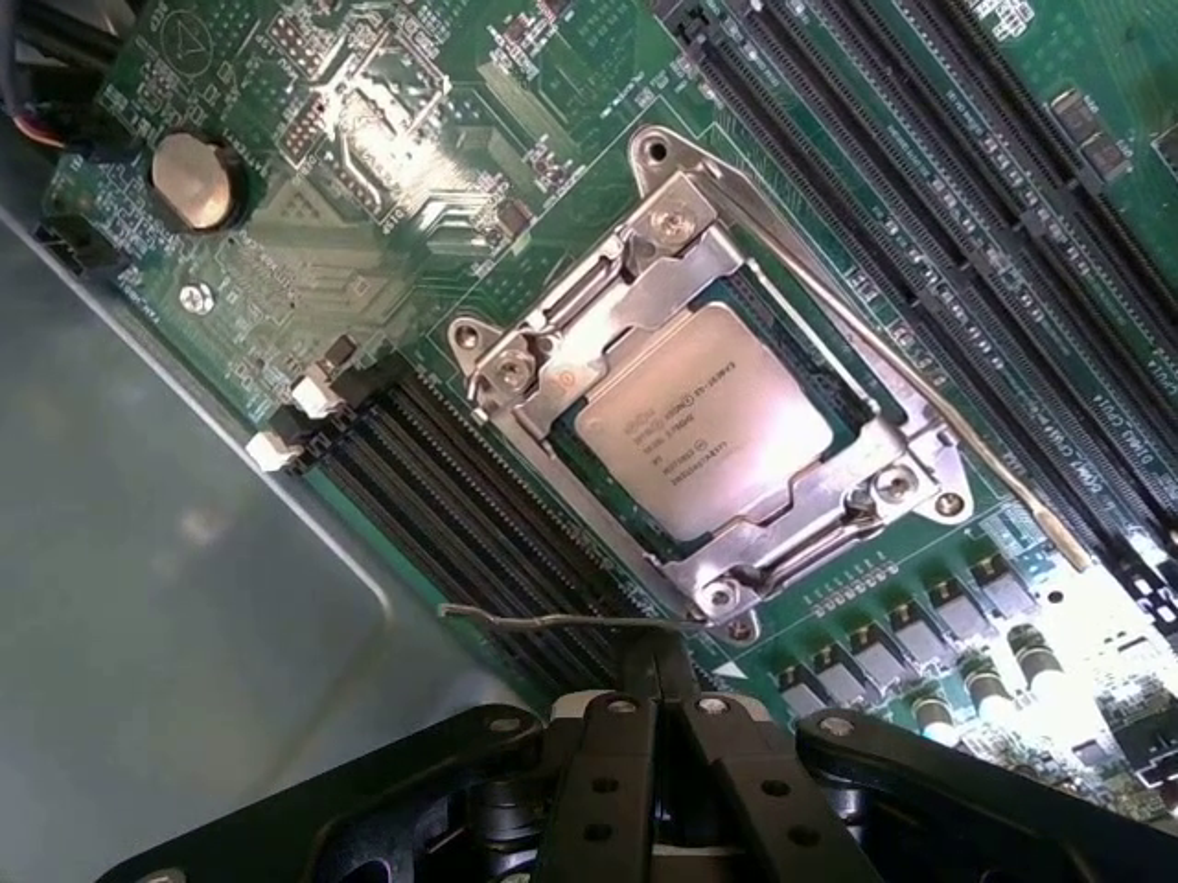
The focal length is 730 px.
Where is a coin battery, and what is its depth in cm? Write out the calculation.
Position in the image: (197, 177)
Opposite edges: (197, 133), (197, 230)
Size in pixels = 230 - 133 = 97 px
True size: about 2.0 cm
Depth = focal length * true size / size in pixels = 730 * 2.0 / 97 = 15.1 cm
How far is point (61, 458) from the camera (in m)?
0.147
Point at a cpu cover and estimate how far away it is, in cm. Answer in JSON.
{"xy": [584, 341], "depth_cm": 14.9}
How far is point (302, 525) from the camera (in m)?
0.182
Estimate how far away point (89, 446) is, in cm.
15.3
